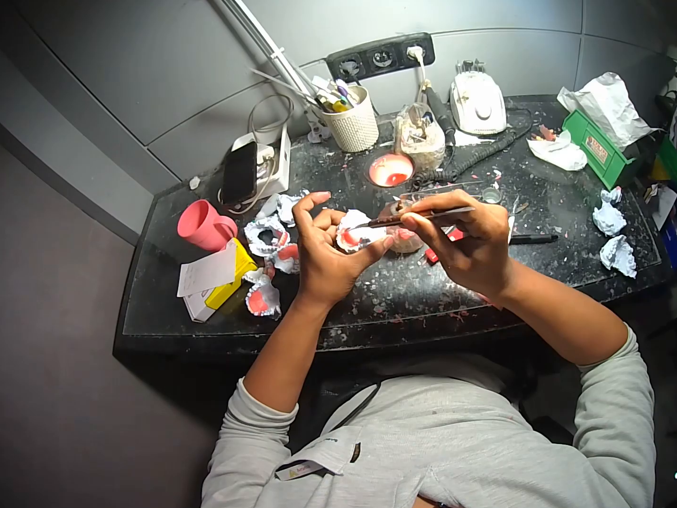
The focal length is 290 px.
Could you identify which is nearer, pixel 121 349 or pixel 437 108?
pixel 437 108

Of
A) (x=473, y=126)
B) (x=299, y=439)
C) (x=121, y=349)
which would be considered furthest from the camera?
(x=121, y=349)

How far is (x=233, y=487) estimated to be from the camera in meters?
0.236

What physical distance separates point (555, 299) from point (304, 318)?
0.308 m

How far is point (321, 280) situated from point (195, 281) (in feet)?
0.965

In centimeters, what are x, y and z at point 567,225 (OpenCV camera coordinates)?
(37.1, -4.8, 36.2)

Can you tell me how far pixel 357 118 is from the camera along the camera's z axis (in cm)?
48.9

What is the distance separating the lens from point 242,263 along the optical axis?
1.614 ft

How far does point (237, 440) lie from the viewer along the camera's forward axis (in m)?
0.323

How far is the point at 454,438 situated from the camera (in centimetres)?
25.5

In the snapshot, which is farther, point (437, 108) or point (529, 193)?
point (437, 108)

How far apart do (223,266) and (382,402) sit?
0.355 metres

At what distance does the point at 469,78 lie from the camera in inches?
18.07

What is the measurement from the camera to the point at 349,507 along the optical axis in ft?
0.617

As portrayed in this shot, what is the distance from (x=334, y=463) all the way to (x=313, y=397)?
226 millimetres

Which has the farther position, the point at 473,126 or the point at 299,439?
the point at 473,126

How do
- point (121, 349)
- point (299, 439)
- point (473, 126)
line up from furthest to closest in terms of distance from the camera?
point (121, 349)
point (473, 126)
point (299, 439)

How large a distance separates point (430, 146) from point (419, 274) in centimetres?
20.8

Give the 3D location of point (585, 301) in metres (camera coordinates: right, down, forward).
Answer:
(0.295, 0.054, 0.250)

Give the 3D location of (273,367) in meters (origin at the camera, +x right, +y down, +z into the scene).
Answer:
(-0.087, 0.153, 0.367)

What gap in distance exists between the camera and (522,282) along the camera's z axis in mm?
270

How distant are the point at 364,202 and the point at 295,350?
0.905 feet

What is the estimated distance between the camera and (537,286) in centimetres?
26.7
